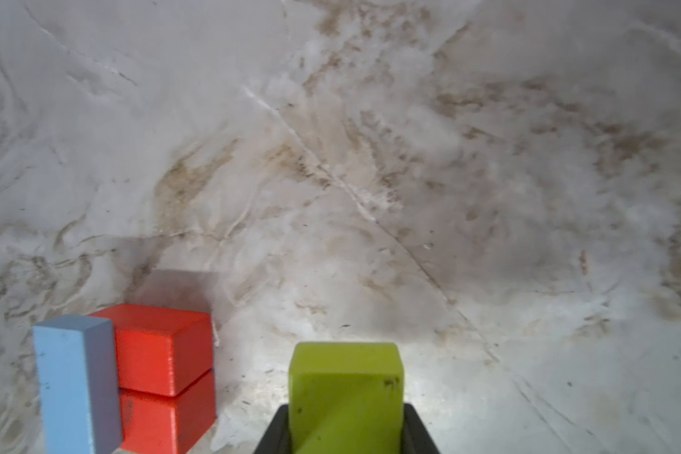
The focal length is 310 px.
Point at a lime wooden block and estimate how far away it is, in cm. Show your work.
Position in the image: (345, 379)
Opposite edges: (289, 431), (400, 431)
Size in pixels = 400 − 289 = 111 px
Real size ≈ 2.8 cm
Distance = focal length × real size / size in pixels = 310 × 2.8 / 111 = 7.8 cm
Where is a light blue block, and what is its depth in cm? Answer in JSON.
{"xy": [72, 339], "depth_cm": 13.4}
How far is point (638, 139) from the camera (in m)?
0.118
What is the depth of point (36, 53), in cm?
17.5
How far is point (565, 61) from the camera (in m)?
0.121
